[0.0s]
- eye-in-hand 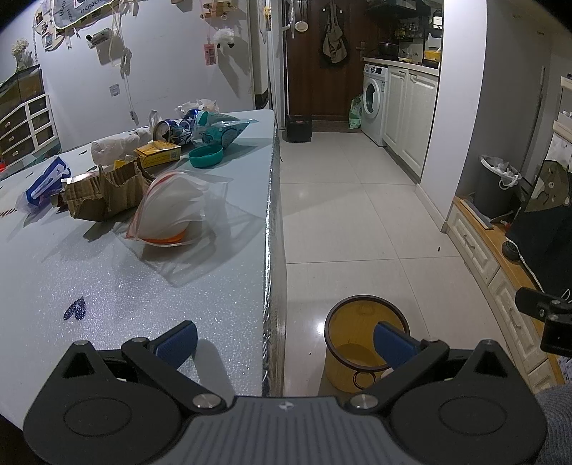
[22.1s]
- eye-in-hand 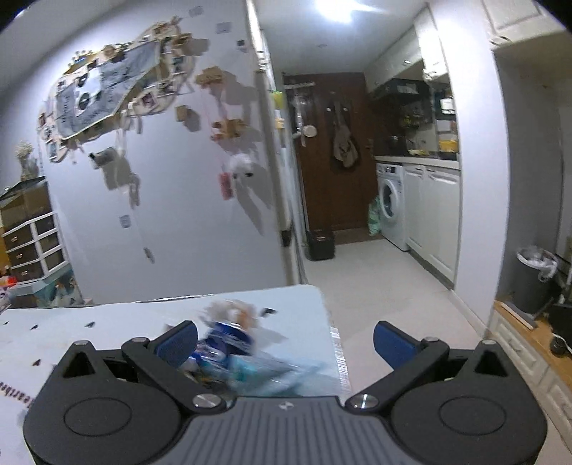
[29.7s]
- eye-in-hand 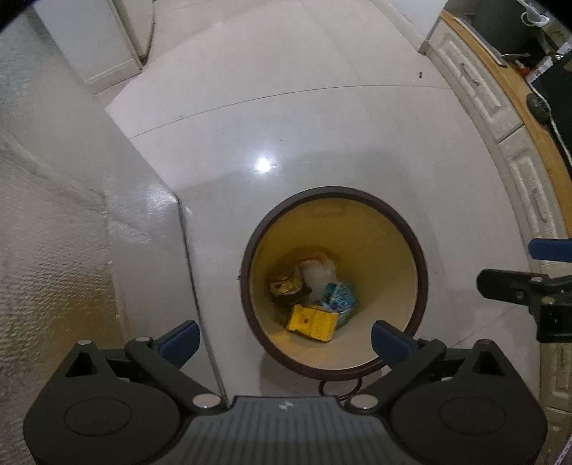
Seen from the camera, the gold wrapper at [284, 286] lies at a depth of 498mm.
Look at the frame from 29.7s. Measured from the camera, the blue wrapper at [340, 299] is 503mm away.
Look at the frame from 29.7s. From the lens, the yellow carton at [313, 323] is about 491mm away.
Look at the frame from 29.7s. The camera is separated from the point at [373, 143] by 642mm.
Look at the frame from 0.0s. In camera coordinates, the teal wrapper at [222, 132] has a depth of 348mm.
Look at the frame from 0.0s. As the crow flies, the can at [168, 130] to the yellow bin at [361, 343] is 893mm.
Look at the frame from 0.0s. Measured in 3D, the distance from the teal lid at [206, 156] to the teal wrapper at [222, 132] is 53mm.
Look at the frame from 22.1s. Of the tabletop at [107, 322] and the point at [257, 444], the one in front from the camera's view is the point at [257, 444].
